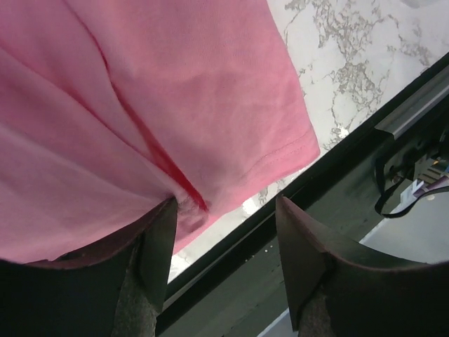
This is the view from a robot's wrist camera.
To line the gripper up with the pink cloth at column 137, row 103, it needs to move 4 cm left.
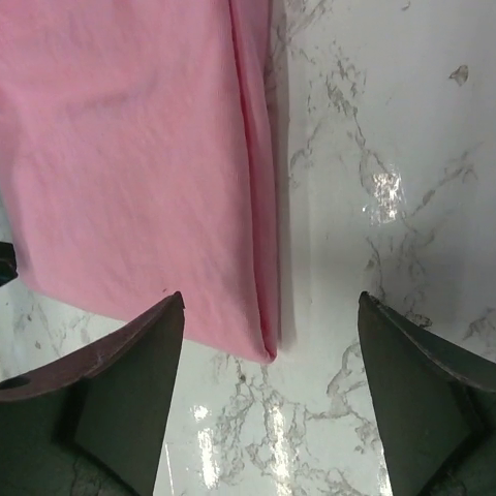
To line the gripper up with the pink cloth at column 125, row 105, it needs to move 7 cm left.
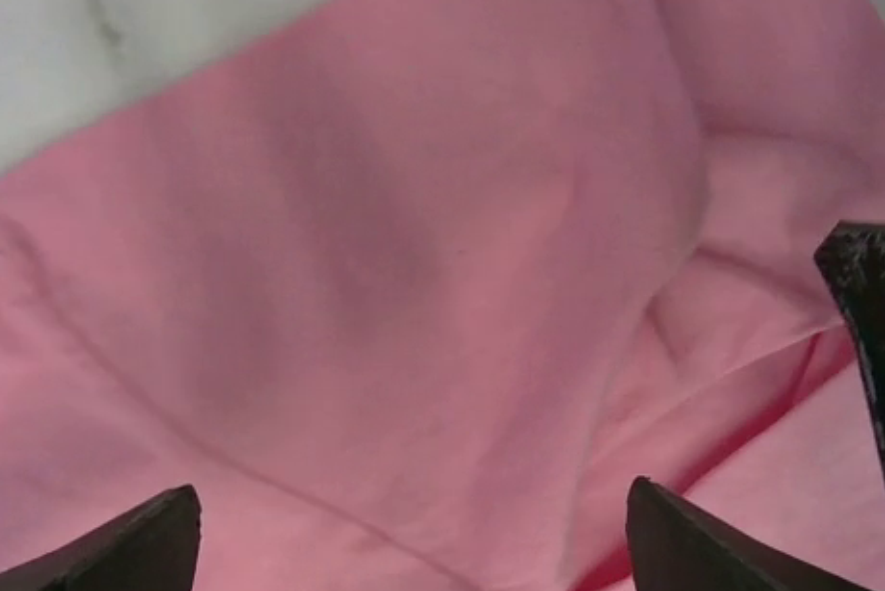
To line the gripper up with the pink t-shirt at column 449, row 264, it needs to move 1 cm right.
